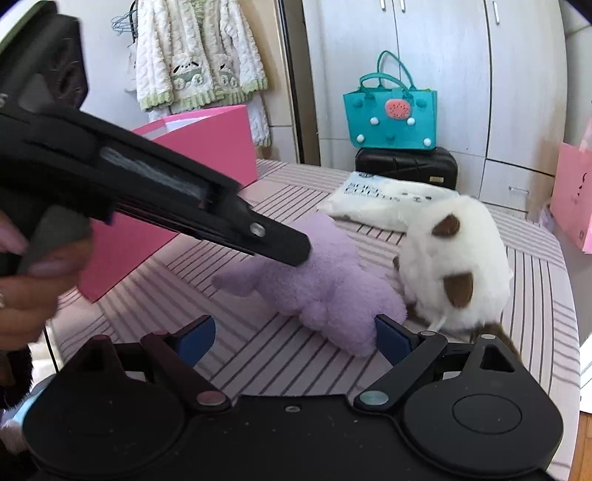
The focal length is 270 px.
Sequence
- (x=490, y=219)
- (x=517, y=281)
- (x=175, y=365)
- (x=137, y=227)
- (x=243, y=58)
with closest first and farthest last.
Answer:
(x=175, y=365) < (x=490, y=219) < (x=517, y=281) < (x=137, y=227) < (x=243, y=58)

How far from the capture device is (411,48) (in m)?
0.695

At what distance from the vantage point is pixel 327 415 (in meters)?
0.051

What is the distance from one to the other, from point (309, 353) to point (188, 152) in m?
0.233

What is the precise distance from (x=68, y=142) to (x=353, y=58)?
1079 mm

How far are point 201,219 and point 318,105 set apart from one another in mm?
1099

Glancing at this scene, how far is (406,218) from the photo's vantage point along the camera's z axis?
236mm

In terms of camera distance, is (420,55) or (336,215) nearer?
(336,215)

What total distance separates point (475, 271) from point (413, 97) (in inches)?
31.26

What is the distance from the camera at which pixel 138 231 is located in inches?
9.51

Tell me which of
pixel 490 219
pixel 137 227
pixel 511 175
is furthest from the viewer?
pixel 511 175

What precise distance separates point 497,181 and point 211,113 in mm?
1039

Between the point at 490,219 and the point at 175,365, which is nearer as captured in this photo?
the point at 175,365

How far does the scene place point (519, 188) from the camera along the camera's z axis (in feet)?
2.580

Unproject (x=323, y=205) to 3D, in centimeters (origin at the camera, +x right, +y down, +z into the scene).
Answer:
(3.1, -5.2, 26.8)

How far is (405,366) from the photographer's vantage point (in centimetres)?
7.0

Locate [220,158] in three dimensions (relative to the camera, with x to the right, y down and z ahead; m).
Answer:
(-0.085, -0.119, 0.310)

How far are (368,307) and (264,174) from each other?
307 millimetres

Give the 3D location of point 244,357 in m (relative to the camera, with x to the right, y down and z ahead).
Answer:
(-0.029, 0.061, 0.162)

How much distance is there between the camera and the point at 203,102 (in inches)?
35.19

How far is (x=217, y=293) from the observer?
0.209 metres

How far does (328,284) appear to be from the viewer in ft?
0.477

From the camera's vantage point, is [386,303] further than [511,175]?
No
